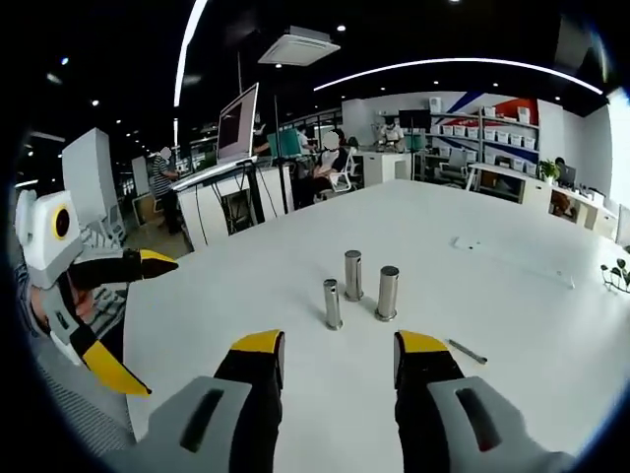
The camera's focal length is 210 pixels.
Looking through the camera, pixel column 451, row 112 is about 382.8 centimeters away.
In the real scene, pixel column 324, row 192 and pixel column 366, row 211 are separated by 188.1 centimeters, point to point.
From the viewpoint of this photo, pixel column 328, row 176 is 232.8 centimeters away.
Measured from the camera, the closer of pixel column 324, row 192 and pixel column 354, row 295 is pixel column 354, row 295.
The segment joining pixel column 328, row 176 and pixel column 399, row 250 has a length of 210.8 centimeters.
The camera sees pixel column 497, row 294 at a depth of 22.3 centimeters.
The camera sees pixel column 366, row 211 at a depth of 57.8 centimeters.
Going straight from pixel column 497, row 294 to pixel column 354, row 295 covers 21.6 centimeters.
